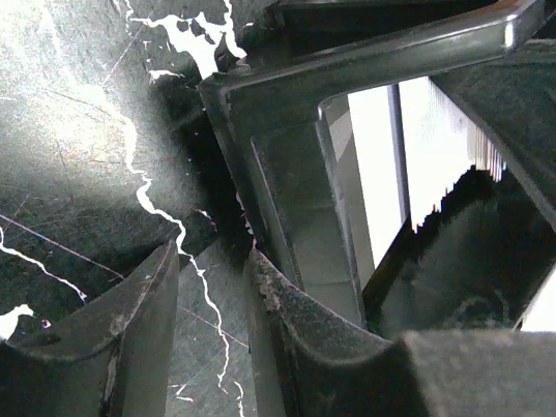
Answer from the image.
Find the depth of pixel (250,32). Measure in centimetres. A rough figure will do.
15 centimetres.
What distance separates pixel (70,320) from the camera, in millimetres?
It's about 82 millimetres away.
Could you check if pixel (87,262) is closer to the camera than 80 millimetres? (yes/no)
No
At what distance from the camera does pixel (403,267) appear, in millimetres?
The depth is 191 millimetres.
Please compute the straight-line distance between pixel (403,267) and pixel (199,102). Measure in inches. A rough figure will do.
I get 4 inches.
